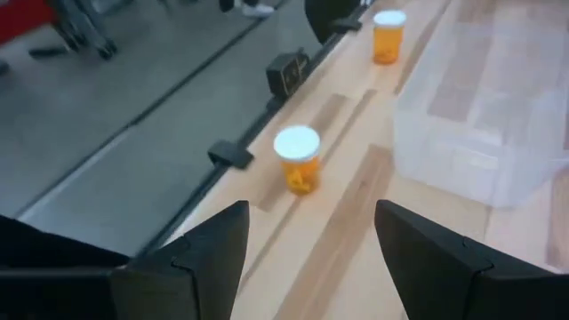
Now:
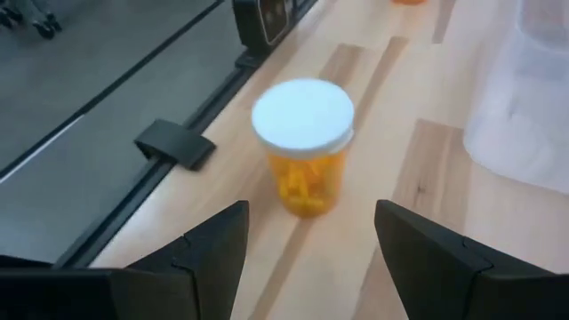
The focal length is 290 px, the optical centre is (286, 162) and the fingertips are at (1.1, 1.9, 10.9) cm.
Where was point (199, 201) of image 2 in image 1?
[244, 186]
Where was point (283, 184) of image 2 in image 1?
[289, 178]
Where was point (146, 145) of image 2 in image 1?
[214, 154]
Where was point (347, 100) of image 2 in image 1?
[317, 136]
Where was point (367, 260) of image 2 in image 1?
[325, 223]
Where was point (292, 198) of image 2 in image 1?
[293, 185]
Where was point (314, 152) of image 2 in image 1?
[302, 160]
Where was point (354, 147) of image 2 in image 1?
[331, 158]
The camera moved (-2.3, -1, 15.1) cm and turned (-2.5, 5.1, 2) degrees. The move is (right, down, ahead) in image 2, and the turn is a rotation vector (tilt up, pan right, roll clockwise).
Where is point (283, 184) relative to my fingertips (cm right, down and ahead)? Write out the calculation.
Match in image 1: (289, 178)
Lens distortion: small, but there's too little parallax to triangulate reliably
Estimated depth ≈ 14.8 cm
Right of the camera = (x - centre x) · depth / focal length = (283 - 286) · 14.8 / 290 = -0.2 cm
Down from the camera = (y - centre y) · depth / focal length = (184 - 162) · 14.8 / 290 = 1.1 cm
From the fingertips = (right, down, depth) - fingertips = (-0.2, 1.1, 14.8) - (1.1, 1.9, 10.9) = (-1.3, -0.8, 3.9) cm
Would the fingertips close on that exact spot? no
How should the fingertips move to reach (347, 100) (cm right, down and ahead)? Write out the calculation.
Match in image 1: (317, 136)
Lens distortion: small
With the camera's turn undone = (317, 136) rotated by (2.5, -5.1, -2) degrees = (290, 123)
Shift in x = 290 - 347 = -57 px
Pixels from centre = 290 - 286 = 4 px
Depth = (focal length · move right - pixels from centre · move ahead) / shift = (290 · (-2.3) - 4 · 15.1) / (-57) = (-667 - 60.4) / (-57) = -727.4 / (-57) = 12.8 cm
Right of the camera = (x - centre x) · depth / focal length = (347 - 286) · 12.8 / 290 = 2.7 cm
Down from the camera = (y - centre y) · depth / focal length = (100 - 162) · 12.8 / 290 = -2.7 cm
From the fingertips = (right, down, depth) - fingertips = (2.7, -2.7, 12.8) - (1.1, 1.9, 10.9) = (1.6, -4.6, 1.9) cm
Would the fingertips close on that exact spot? no
